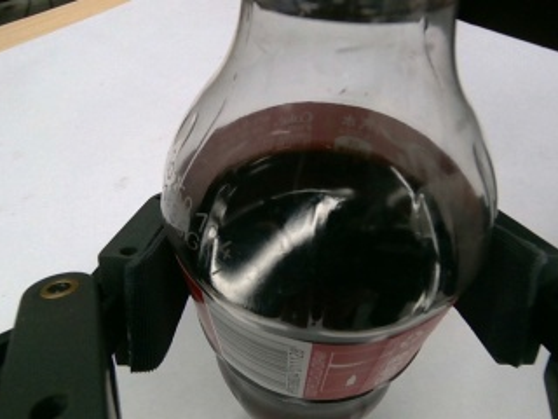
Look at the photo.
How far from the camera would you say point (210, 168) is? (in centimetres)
around 7.2 centimetres
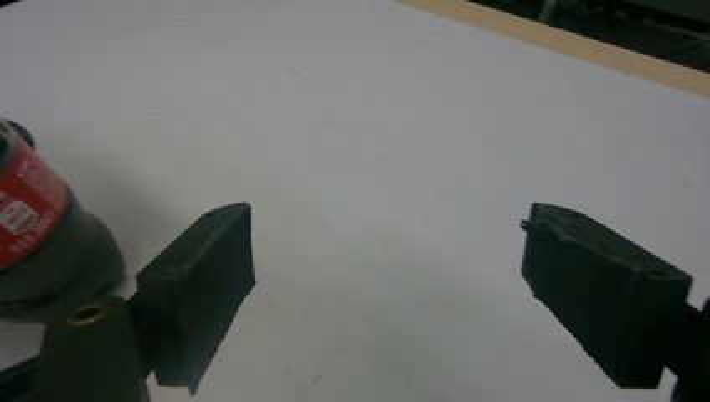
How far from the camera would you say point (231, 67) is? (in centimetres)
around 34.2 centimetres
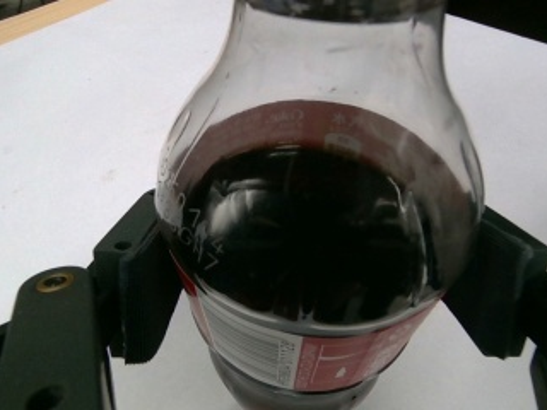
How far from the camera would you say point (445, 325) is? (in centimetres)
around 19.1 centimetres
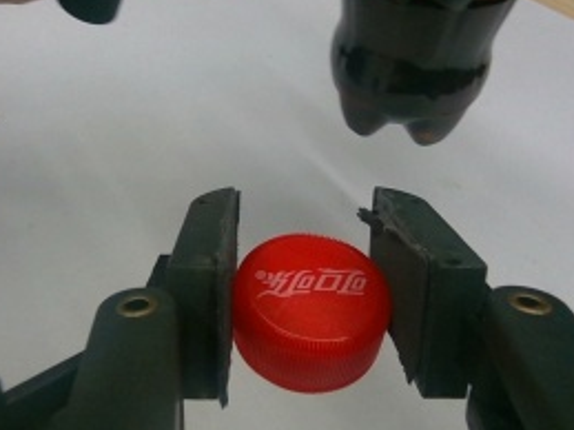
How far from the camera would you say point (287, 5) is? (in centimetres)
around 38.7 centimetres
